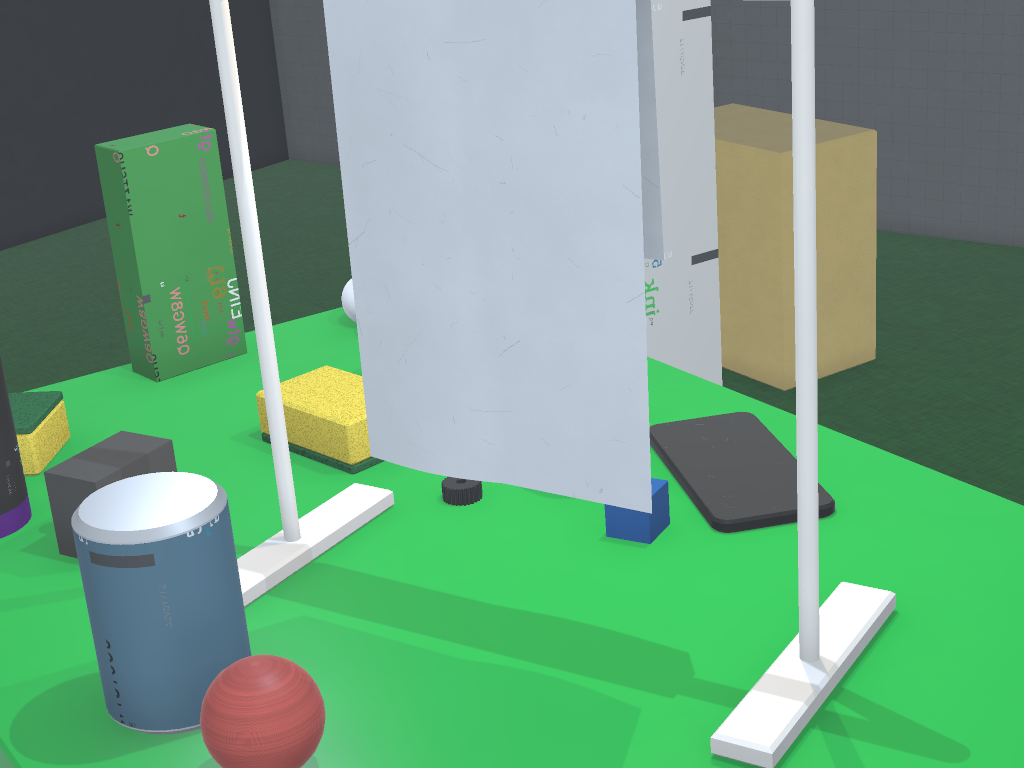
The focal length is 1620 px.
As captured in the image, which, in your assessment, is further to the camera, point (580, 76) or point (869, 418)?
point (869, 418)

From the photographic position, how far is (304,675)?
2.423ft

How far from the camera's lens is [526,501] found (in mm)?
1004

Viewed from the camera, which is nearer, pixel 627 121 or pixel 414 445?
pixel 627 121

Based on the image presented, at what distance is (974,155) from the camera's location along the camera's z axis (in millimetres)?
4089

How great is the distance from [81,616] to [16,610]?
4.2 centimetres

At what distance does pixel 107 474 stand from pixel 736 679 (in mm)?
393

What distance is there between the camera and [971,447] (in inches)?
117.54

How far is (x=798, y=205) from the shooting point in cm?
70.3

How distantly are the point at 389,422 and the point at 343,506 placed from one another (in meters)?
0.143

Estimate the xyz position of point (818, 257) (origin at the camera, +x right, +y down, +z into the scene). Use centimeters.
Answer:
(61.5, -25.4, 325.9)

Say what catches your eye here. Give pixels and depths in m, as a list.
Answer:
- ball [262,714]: 0.716 m
- gear [461,491]: 1.003 m

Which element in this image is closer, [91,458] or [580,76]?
[580,76]

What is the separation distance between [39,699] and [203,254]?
19.73 inches

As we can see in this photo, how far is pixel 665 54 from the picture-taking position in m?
2.420

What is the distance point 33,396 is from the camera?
114.0cm

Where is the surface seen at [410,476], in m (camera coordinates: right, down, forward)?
(-0.066, 0.060, 1.053)

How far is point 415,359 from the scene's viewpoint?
836 millimetres
